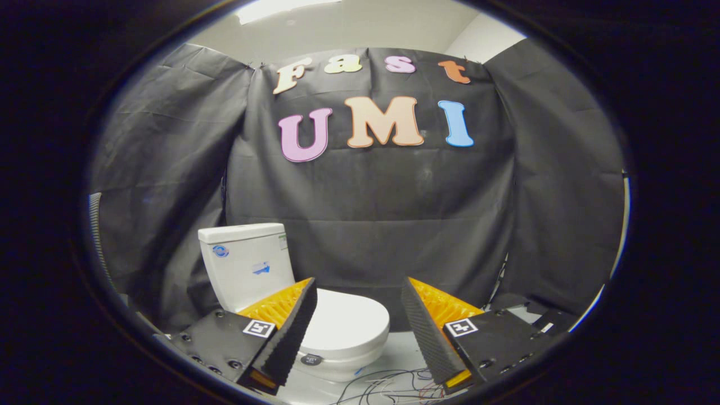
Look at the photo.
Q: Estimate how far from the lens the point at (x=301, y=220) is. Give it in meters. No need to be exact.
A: The point at (x=301, y=220) sits about 0.78 m away.
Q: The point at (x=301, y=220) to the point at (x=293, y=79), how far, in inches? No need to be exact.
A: I'd say 36 in.
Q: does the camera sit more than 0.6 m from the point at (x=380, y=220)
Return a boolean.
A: true
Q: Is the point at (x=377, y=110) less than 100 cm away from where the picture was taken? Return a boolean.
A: true
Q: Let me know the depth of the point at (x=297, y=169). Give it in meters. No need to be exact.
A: 0.77 m.
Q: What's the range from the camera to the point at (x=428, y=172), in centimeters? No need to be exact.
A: Around 74 cm.
